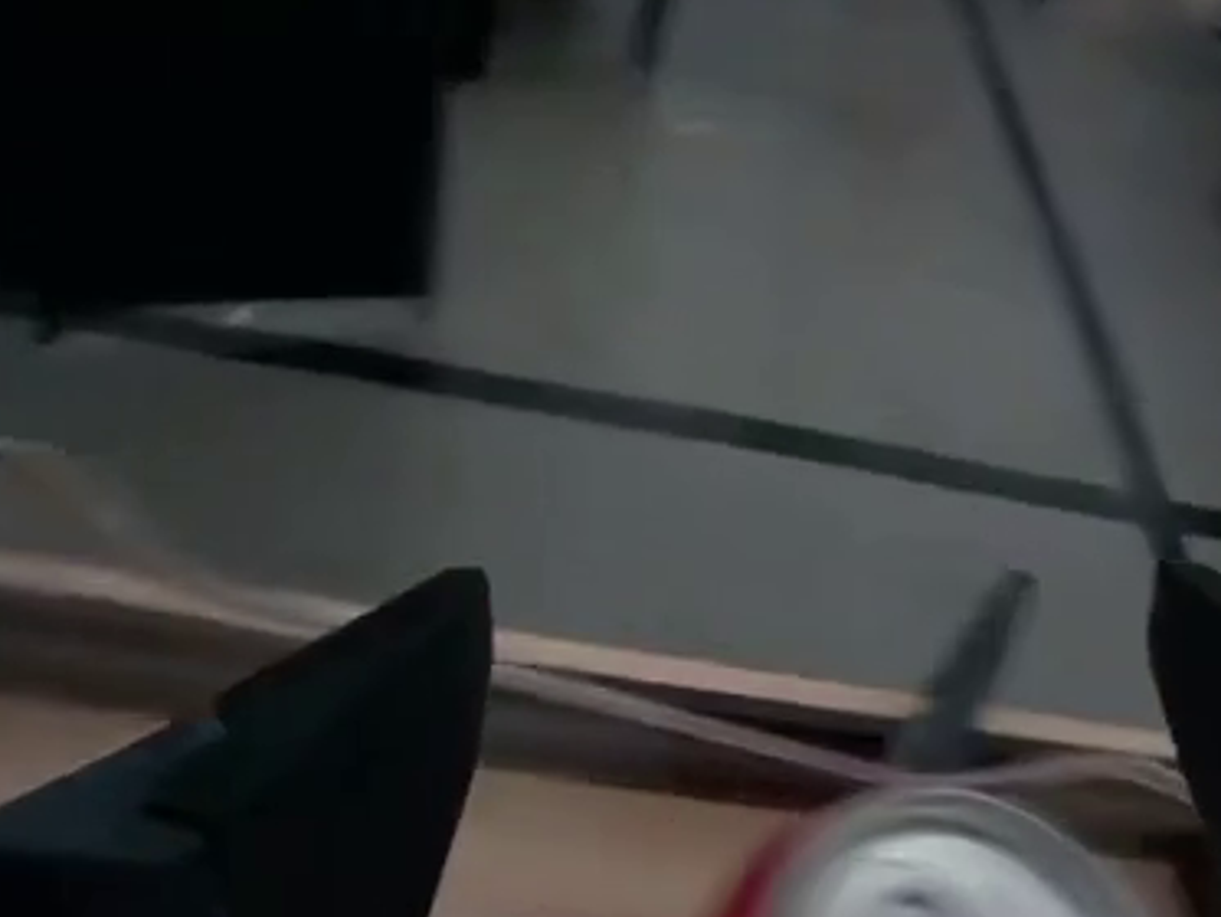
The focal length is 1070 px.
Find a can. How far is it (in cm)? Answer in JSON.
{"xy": [924, 902], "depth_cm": 13.7}
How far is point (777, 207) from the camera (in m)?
2.110
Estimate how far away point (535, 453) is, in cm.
149.0
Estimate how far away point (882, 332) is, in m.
1.885
